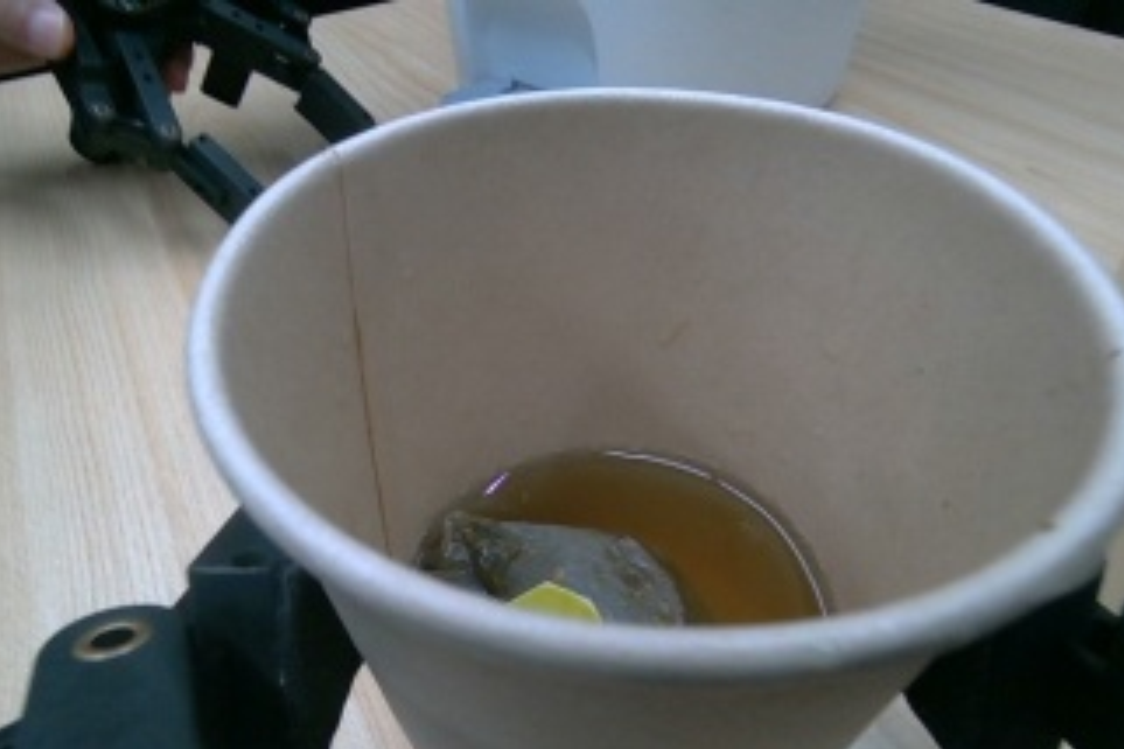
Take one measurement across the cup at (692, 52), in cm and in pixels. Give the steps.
Physical size ~ 18.1 cm
Endpoints: (456, 52), (849, 52)
Size in pixels = 849 - 456 = 393 px
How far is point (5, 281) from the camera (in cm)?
29.9
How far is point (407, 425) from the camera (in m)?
0.107
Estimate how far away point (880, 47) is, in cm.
44.0
